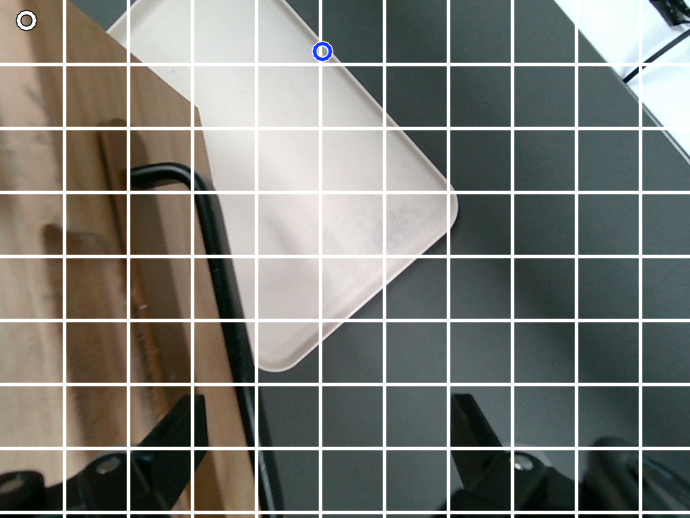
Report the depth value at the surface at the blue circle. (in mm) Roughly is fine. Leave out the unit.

412

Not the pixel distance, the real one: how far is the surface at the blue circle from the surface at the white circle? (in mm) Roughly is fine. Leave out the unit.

321

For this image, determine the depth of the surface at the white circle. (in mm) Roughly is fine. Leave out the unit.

130

